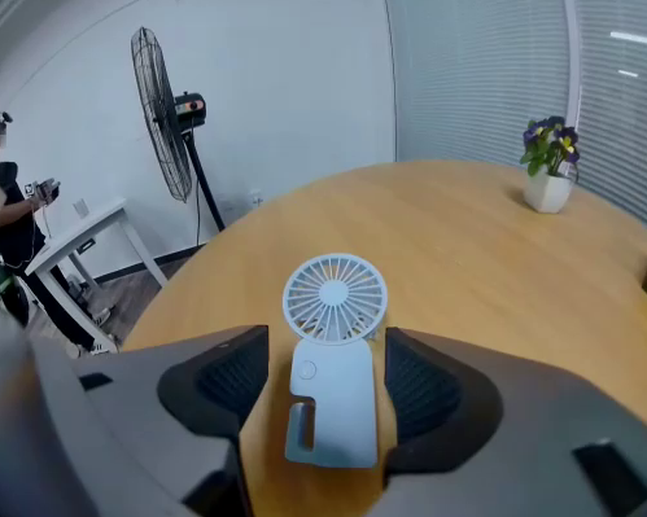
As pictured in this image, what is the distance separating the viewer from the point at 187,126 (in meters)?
0.623

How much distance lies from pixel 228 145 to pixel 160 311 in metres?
1.475

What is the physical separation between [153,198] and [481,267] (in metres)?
1.986

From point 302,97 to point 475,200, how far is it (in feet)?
4.608

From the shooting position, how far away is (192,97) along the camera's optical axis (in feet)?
1.880

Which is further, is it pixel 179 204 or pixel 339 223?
pixel 179 204

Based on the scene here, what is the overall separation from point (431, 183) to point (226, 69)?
152.4 cm

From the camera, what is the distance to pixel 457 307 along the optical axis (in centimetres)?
15.6

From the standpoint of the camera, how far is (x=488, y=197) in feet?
0.968

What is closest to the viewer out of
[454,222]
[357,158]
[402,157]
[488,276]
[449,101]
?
[488,276]

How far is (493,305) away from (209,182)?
1748 mm

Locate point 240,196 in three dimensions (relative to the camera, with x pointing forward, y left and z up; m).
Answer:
(1.506, 0.695, 0.505)

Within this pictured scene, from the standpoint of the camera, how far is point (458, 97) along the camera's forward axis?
660 mm

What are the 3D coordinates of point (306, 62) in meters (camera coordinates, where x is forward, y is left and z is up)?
(0.970, 0.128, 1.352)

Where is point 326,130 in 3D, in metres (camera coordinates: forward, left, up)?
(1.309, -0.017, 0.980)

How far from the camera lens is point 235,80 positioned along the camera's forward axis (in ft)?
3.140

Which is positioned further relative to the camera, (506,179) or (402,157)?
(402,157)

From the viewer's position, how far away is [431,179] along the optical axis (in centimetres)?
39.0

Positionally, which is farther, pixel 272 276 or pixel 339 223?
pixel 339 223

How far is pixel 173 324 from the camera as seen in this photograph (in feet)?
0.563

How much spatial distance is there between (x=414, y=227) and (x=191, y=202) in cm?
171.8

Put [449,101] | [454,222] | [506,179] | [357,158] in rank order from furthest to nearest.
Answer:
[357,158] > [449,101] > [506,179] > [454,222]

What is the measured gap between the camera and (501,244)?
20.1cm
